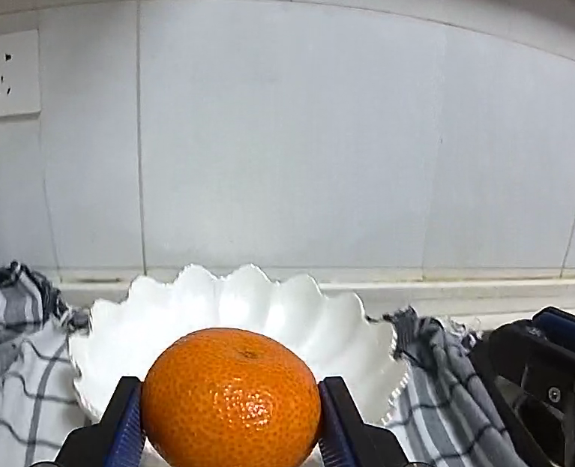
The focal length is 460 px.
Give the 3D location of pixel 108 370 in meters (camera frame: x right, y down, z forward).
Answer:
(-0.152, 0.117, 0.361)

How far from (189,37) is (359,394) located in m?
0.378

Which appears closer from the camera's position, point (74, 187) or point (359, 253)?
point (74, 187)

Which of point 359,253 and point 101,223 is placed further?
point 359,253

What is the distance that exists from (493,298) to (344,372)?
285 mm

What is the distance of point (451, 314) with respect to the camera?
0.577m

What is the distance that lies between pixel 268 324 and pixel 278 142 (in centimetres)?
19.4

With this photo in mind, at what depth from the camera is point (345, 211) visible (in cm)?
52.2

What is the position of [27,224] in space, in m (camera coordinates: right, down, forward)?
(-0.293, -0.014, 0.463)

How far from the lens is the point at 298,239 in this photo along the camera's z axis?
1.727ft

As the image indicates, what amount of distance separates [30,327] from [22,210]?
13.3cm

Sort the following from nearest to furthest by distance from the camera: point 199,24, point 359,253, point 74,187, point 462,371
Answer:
point 462,371 < point 199,24 < point 74,187 < point 359,253

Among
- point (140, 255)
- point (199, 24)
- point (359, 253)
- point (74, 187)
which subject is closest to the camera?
point (199, 24)

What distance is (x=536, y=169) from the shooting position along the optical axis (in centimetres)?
54.4

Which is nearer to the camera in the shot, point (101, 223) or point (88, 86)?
point (88, 86)

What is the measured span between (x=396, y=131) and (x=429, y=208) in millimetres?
104

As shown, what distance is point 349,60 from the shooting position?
18.16 inches

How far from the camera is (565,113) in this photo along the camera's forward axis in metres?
0.523

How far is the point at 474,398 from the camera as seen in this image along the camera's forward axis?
0.365 meters

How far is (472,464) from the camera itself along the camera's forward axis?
1.067 feet

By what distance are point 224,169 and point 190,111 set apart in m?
0.072

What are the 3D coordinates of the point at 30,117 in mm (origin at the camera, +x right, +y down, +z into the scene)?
(-267, -129, 422)

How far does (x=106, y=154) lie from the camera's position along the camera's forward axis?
1.490ft
